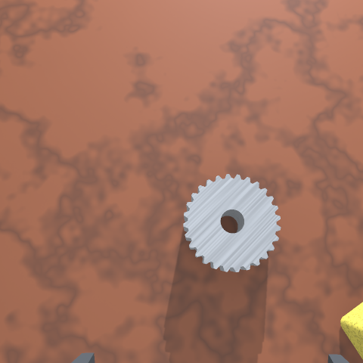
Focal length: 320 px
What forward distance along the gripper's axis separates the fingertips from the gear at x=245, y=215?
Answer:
approx. 49 mm
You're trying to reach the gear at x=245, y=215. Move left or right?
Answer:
right
